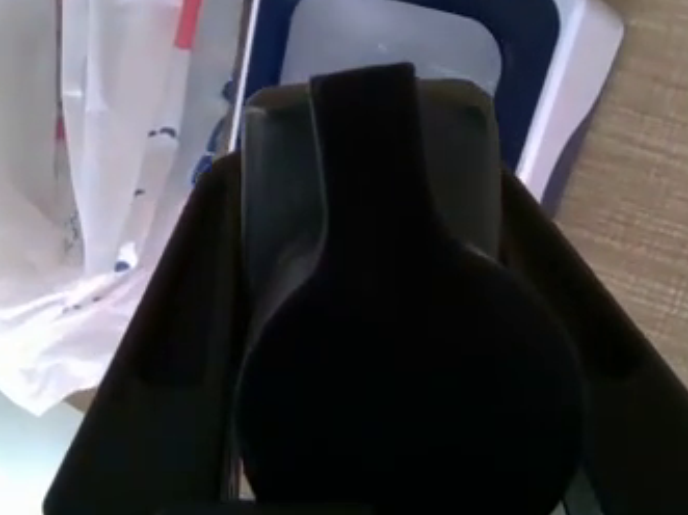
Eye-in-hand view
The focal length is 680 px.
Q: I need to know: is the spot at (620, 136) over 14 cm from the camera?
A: yep
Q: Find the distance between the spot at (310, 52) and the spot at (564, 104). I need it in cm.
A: 7.0
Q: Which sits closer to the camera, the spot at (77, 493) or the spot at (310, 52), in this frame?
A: spot at (77, 493)
